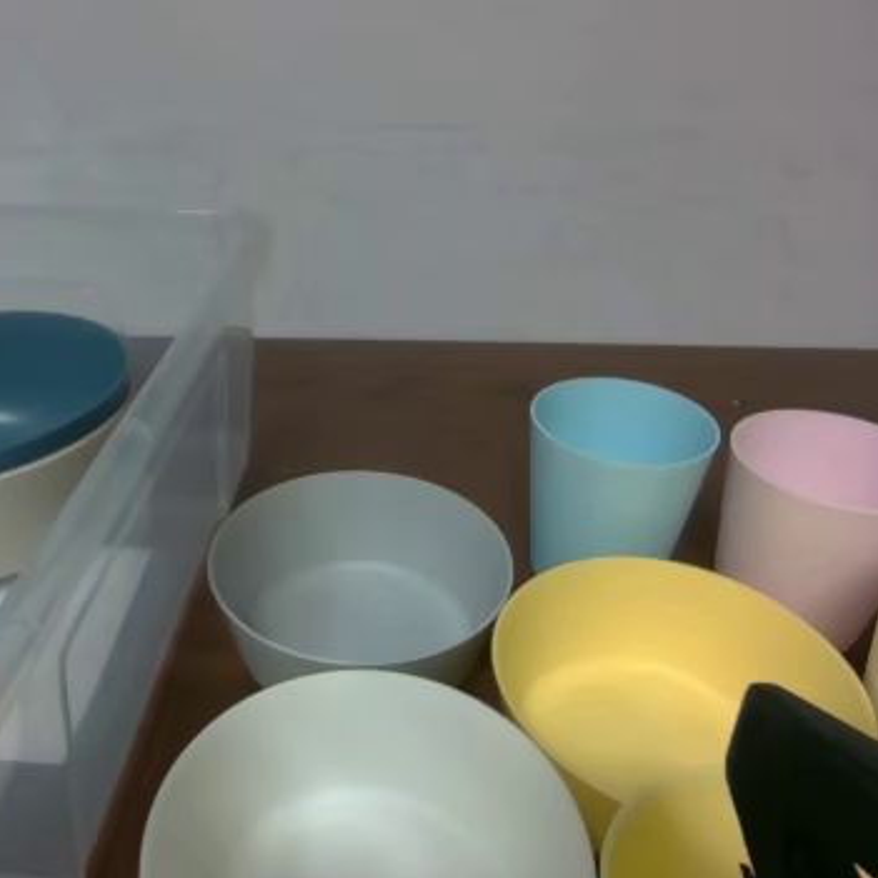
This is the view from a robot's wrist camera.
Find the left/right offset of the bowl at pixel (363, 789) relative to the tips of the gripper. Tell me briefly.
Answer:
It comes to 1.0 centimetres to the right.
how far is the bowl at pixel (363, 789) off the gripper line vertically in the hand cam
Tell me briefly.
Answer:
That's 14.5 centimetres down, gripper frame.
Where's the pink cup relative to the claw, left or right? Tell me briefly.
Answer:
Right, as far as I can tell.
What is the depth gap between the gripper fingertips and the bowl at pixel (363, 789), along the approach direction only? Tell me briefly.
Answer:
It's 12.7 centimetres.
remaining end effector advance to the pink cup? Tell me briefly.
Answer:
Around 18.1 centimetres to go.
